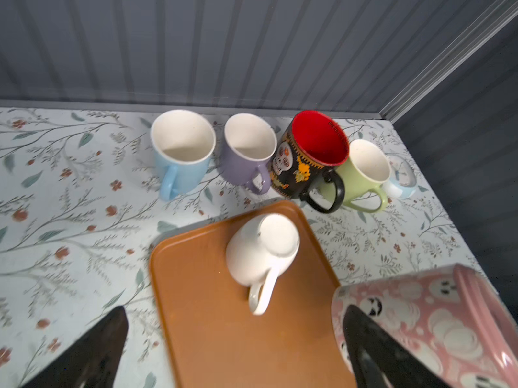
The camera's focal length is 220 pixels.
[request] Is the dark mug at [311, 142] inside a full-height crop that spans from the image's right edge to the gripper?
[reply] Yes.
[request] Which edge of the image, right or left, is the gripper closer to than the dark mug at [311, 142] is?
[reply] Left.
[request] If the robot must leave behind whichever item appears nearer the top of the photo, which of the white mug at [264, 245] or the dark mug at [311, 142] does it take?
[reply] The white mug.
